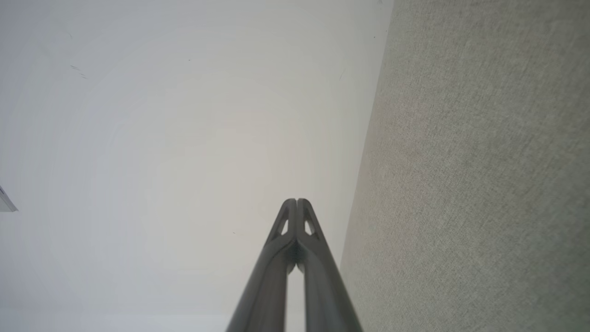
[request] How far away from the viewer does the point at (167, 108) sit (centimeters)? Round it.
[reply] 45 cm
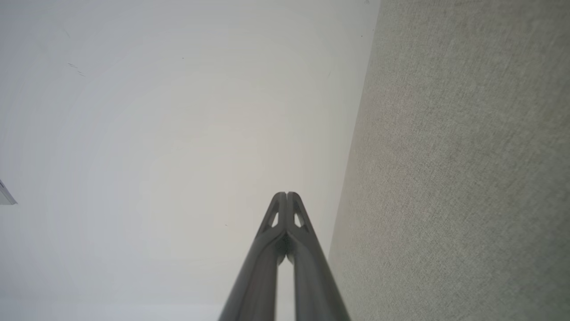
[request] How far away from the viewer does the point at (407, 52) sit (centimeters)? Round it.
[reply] 18 cm
